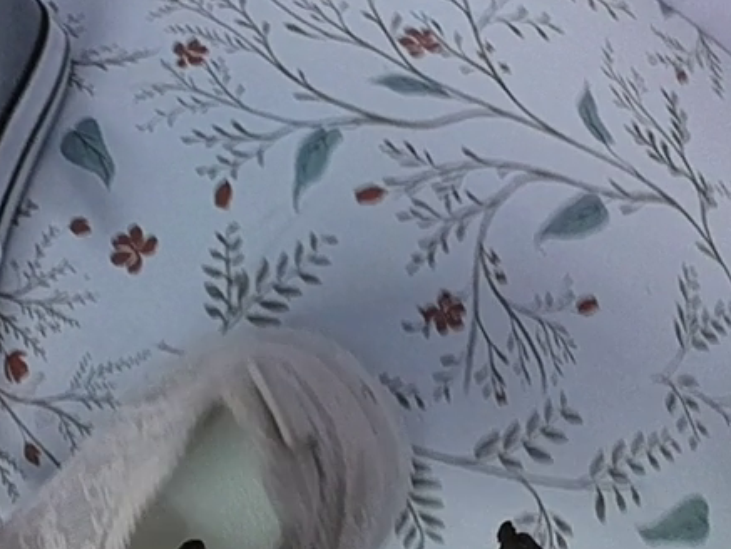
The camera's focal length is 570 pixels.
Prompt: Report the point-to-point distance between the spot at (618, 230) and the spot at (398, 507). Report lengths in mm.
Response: 123

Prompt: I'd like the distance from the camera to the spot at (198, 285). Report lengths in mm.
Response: 183

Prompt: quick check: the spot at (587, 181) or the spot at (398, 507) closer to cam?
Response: spot at (398, 507)

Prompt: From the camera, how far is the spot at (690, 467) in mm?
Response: 174

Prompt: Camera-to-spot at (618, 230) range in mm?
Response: 194

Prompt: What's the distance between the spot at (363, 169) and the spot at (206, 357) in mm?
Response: 82

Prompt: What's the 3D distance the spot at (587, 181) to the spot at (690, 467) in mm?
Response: 111

